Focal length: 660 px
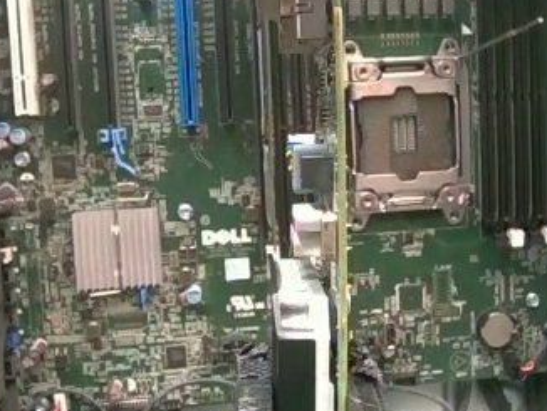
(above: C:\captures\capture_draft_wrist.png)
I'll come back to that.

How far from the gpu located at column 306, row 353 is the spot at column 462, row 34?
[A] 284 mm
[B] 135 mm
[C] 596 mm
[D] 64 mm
A
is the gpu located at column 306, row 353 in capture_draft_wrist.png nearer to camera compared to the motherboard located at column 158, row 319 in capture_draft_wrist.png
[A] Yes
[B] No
A
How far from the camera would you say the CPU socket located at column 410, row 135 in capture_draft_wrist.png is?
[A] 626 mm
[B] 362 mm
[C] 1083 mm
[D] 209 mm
B
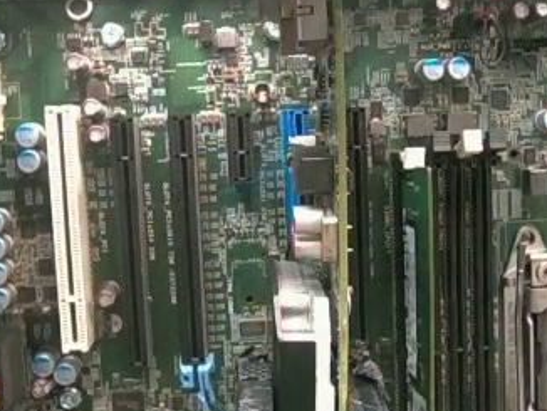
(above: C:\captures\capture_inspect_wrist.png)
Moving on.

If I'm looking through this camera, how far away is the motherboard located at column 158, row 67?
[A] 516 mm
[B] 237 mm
B
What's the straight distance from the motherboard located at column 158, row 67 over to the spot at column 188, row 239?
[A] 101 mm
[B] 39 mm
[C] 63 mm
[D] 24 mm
C
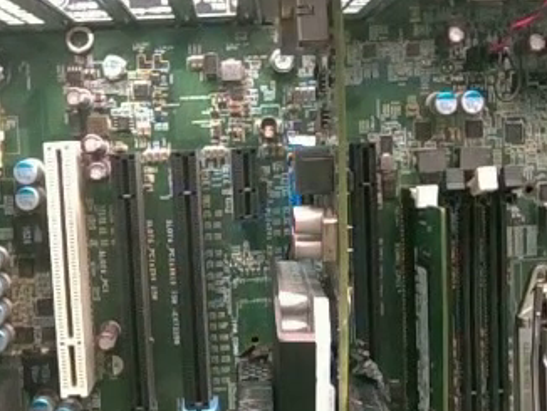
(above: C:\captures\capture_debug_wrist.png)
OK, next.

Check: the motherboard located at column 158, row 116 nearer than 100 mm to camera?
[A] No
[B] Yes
A
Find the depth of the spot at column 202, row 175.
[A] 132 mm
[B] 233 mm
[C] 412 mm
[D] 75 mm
B
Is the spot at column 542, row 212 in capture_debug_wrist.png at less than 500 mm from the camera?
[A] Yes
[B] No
A
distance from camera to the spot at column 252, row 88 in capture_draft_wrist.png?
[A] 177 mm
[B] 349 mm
B
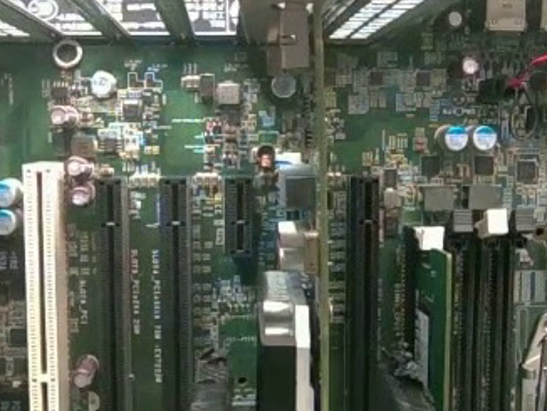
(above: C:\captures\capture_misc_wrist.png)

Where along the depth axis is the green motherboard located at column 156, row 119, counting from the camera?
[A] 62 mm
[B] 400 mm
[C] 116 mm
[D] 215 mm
D
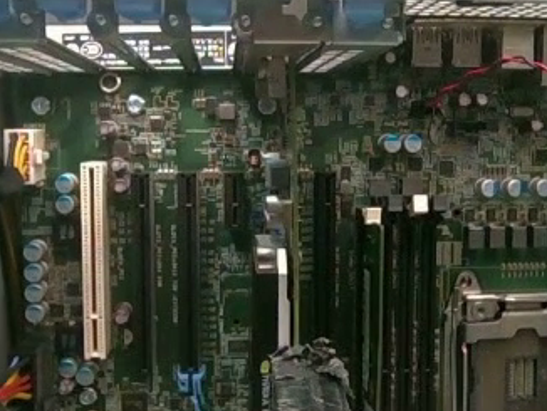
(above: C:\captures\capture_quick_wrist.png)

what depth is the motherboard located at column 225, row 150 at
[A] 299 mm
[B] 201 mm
A
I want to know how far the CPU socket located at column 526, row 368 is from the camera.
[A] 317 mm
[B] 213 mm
A
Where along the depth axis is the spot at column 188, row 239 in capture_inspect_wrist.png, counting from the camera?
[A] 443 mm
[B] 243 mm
B
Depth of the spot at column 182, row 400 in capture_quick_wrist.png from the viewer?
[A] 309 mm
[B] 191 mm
A
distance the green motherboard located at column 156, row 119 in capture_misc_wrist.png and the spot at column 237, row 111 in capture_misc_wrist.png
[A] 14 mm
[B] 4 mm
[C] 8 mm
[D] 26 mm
D
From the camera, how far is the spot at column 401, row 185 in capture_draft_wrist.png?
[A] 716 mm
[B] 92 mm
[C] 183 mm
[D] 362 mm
D
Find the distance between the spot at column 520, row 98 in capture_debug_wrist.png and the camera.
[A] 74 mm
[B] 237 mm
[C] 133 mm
B
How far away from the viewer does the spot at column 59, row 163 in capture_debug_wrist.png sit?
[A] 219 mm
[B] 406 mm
A
